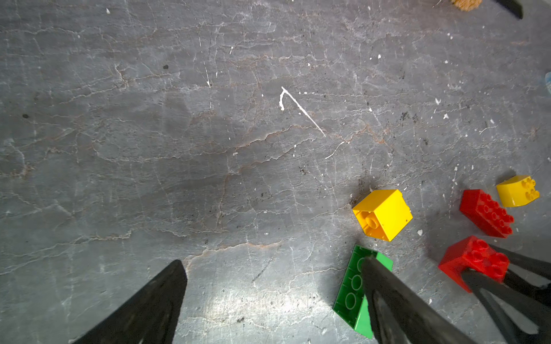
the spot at column 235, row 223 z distance from camera:
172 millimeters
the spot at column 86, row 257 observed depth:
139 millimeters
measured distance the spot at column 235, row 223 to the spot at column 86, row 257:
107 millimeters
distant one of the spot at column 286, row 300, the spot at column 451, row 140:
the spot at column 451, row 140
the spot at column 322, row 292 range from camera:
186 millimeters
depth of the spot at column 225, row 24:
201 millimeters
